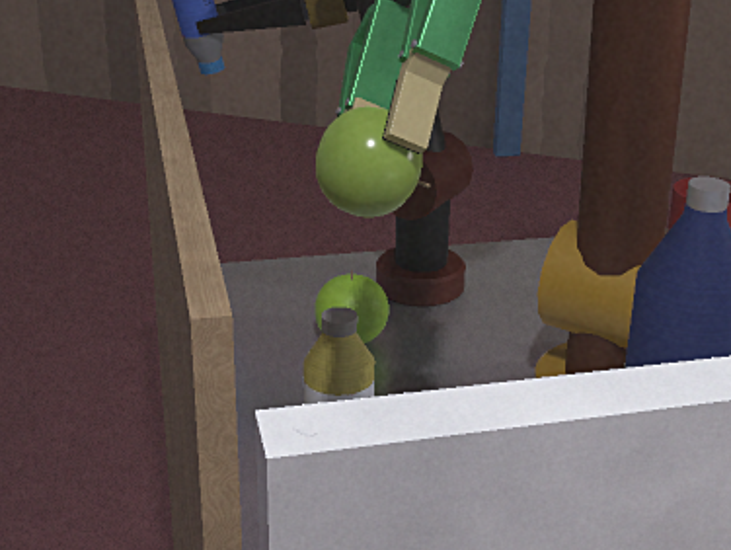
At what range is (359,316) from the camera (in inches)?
46.66

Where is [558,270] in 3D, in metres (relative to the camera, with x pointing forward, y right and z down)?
(1.047, 0.178, -0.004)

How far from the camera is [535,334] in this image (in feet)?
4.106

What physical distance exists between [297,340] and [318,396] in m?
0.263

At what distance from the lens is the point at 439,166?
124.6 centimetres

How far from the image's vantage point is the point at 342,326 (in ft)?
3.148

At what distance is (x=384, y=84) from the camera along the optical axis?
0.700 metres

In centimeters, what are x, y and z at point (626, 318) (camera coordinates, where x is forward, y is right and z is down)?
(101.7, 23.5, 4.0)

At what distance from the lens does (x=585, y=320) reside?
104.7 cm

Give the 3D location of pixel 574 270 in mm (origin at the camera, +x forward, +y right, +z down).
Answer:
(1041, 191, -4)

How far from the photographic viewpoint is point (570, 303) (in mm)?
1045

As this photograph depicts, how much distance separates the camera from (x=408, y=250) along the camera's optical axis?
1302mm

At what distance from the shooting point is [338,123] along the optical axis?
63.1 centimetres

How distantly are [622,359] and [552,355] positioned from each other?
0.311 ft
